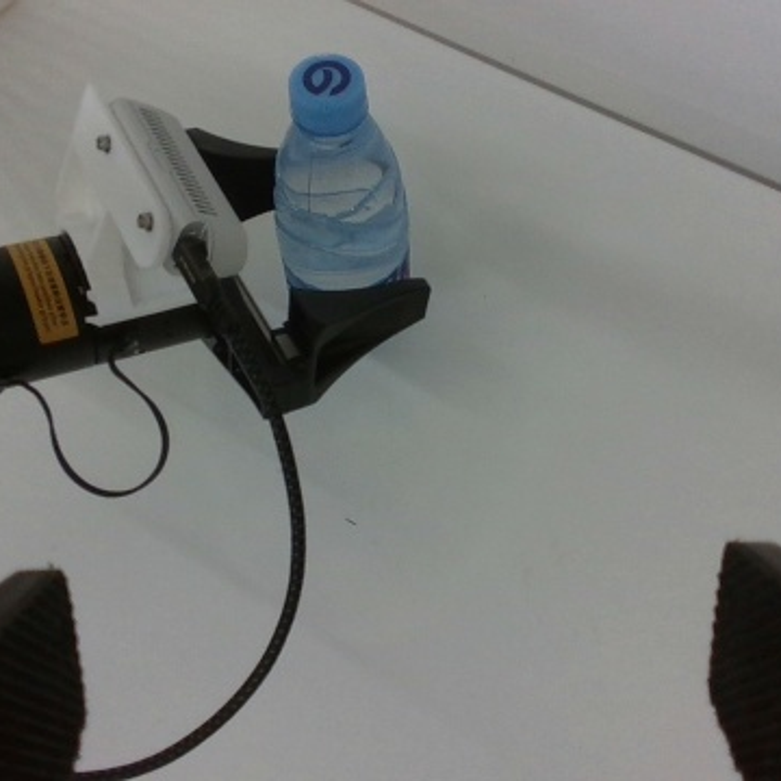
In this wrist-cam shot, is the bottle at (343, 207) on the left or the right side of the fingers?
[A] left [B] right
A
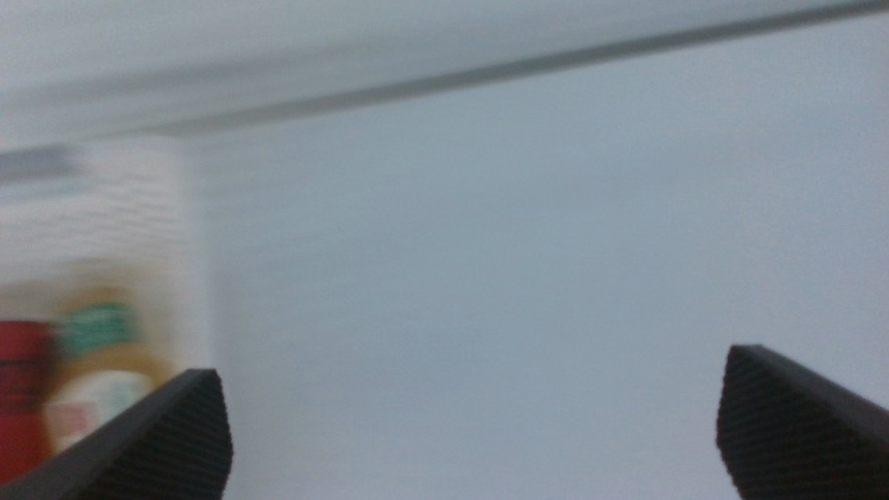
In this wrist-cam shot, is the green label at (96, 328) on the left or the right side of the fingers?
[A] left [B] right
A
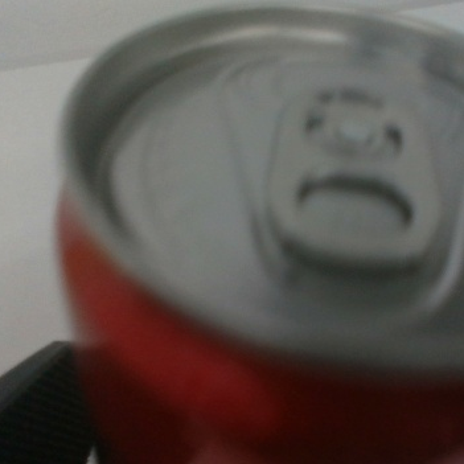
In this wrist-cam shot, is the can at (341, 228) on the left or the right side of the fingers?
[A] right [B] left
A
